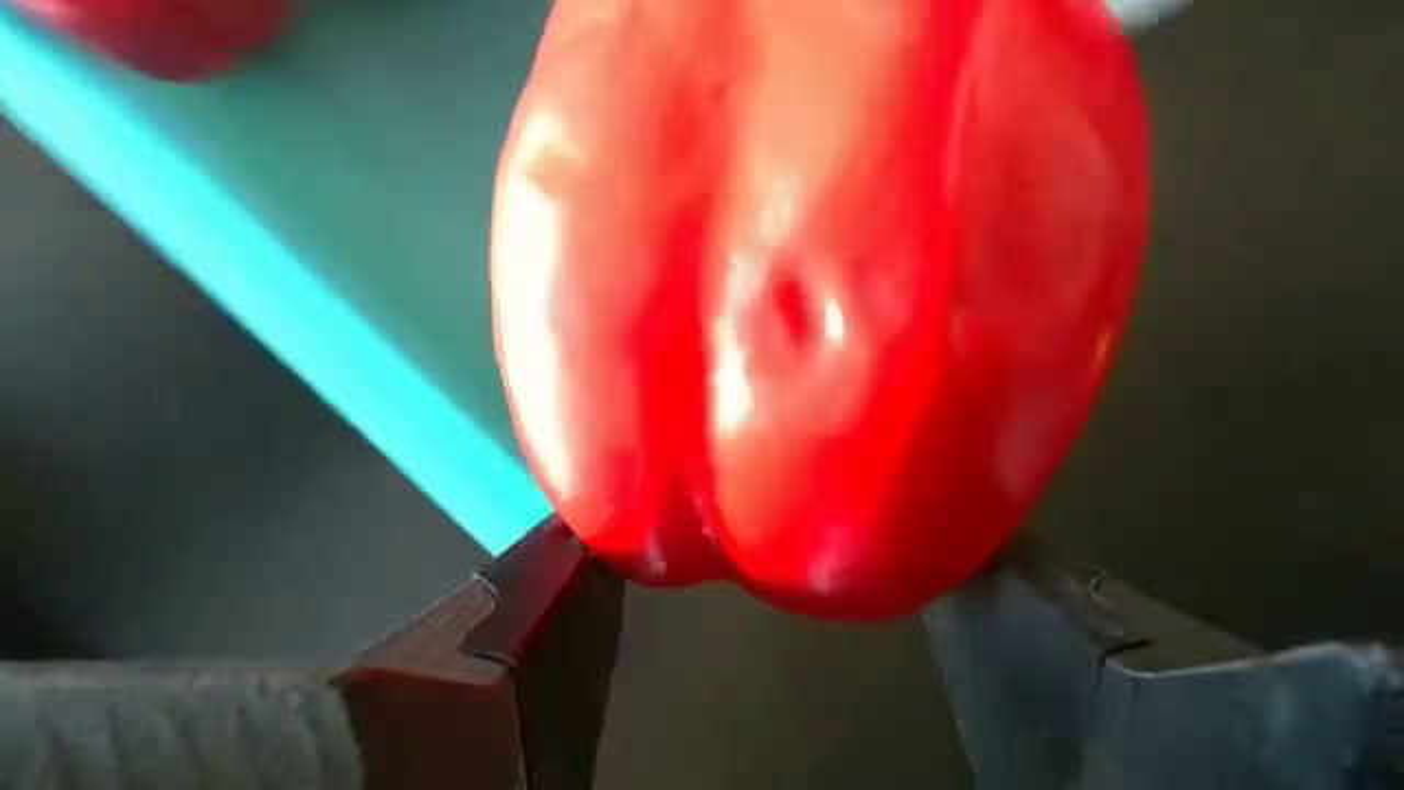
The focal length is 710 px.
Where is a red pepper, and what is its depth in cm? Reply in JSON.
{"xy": [825, 183], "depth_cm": 6.7}
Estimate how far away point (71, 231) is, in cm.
22.5
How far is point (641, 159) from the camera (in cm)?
7.2
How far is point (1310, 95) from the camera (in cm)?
25.9
